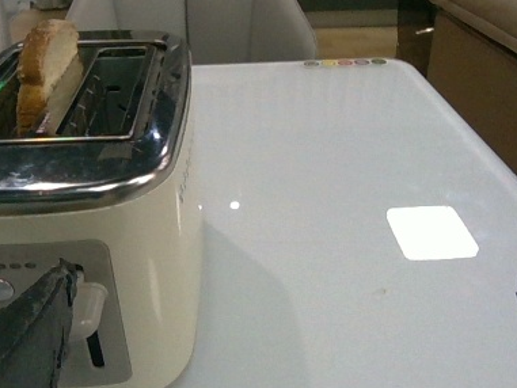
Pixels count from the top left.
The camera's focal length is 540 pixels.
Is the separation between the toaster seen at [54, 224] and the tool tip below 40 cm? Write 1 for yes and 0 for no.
1
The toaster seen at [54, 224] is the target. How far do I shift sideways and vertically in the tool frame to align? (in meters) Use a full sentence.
The gripper should go 0.090 m to the left and 0.086 m down.
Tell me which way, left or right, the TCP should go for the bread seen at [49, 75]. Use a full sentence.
The side of the gripper that the bread seen at [49, 75] is on is the left.
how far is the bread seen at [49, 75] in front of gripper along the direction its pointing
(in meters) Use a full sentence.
Depth-wise, along the approach, the bread seen at [49, 75] lies in front of the fingers by 0.242 m.
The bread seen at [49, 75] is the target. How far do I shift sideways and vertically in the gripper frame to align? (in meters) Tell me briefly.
Go 0.124 m to the left and 0.061 m down.
